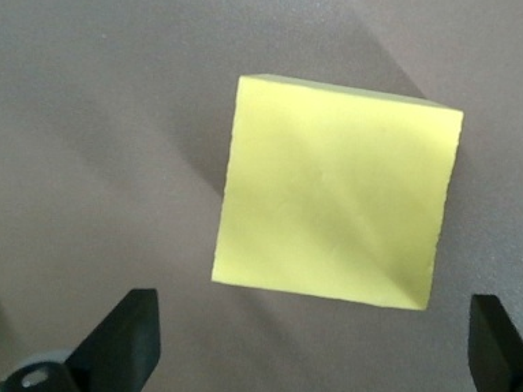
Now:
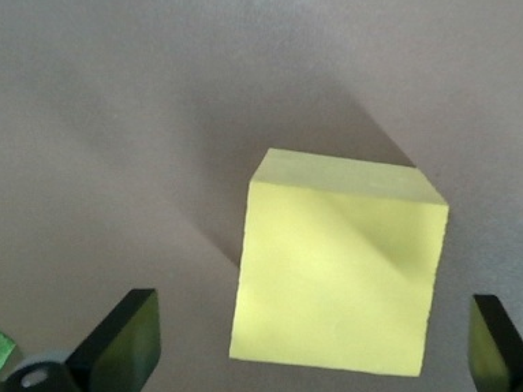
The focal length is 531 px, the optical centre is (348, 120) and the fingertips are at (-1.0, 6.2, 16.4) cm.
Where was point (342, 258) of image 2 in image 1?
[341, 170]
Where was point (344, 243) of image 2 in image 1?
[344, 152]
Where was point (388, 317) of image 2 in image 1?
[392, 242]
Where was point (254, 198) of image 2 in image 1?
[244, 96]
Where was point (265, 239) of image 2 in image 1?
[254, 144]
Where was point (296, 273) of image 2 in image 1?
[288, 185]
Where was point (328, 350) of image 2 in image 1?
[324, 277]
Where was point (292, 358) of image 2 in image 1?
[283, 284]
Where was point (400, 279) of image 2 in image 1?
[407, 196]
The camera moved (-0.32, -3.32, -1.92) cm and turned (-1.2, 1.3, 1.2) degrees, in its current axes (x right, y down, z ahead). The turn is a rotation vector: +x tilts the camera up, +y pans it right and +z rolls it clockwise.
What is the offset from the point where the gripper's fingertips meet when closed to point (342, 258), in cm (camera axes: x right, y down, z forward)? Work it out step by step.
Same point in image 1: (341, 170)
Lens distortion: small
With the camera's turn undone = (341, 170) rotated by (1.2, -1.3, -1.2) degrees = (330, 159)
Shift in y = 159 - 258 = -99 px
Pixels from centre = 159 - 120 = 39 px
Depth = (focal length * move down - pixels from centre * move ahead) / shift = (531 * (-3.32) - 39 * (-1.92)) / (-99) = (-1762.92 - (-74.88)) / (-99) = -1688.04 / (-99) = 17.1 cm
Right of the camera = (x - centre x) * depth / focal length = (342 - 348) * 17.1 / 531 = -0.2 cm
Down from the camera = (y - centre y) * depth / focal length = (258 - 120) * 17.1 / 531 = 4.4 cm
From the fingertips = (right, down, depth) - fingertips = (-0.2, 4.4, 17.1) - (-1.0, 6.2, 16.4) = (0.8, -1.8, 0.7) cm
Is that point where the fingertips would close? maybe
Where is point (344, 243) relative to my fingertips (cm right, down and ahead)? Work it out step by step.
Same point in image 1: (344, 152)
Lens distortion: small
With the camera's turn undone = (344, 152) rotated by (1.2, -1.3, -1.2) degrees = (333, 141)
Shift in y = 141 - 243 = -102 px
Pixels from centre = 141 - 120 = 21 px
Depth = (focal length * move down - pixels from centre * move ahead) / shift = (531 * (-3.32) - 21 * (-1.92)) / (-102) = (-1762.92 - (-40.32)) / (-102) = -1722.6 / (-102) = 16.9 cm
Right of the camera = (x - centre x) * depth / focal length = (344 - 348) * 16.9 / 531 = -0.1 cm
Down from the camera = (y - centre y) * depth / focal length = (243 - 120) * 16.9 / 531 = 3.9 cm
From the fingertips = (right, down, depth) - fingertips = (-0.1, 3.9, 16.9) - (-1.0, 6.2, 16.4) = (0.9, -2.3, 0.5) cm
Is that point where the fingertips would close? no
